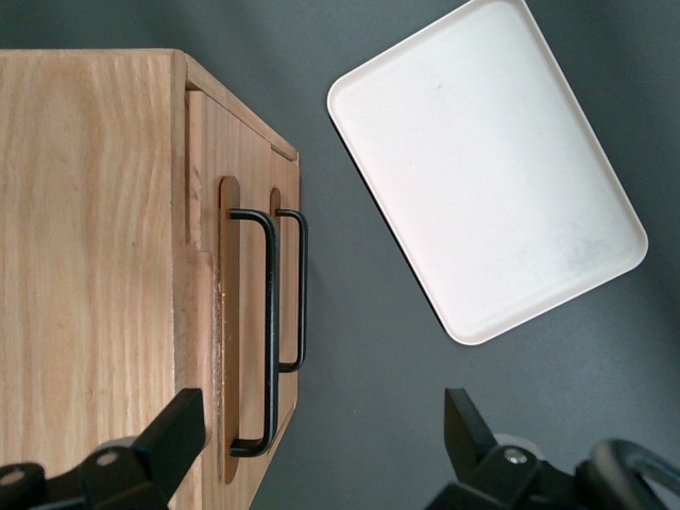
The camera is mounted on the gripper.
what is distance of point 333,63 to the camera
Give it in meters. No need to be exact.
0.52

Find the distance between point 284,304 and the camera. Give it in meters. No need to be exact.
0.46

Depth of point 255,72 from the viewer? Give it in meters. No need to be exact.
0.53

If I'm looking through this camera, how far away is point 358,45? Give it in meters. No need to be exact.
0.51

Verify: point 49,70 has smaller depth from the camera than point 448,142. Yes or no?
Yes

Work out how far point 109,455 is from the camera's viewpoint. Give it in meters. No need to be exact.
0.10

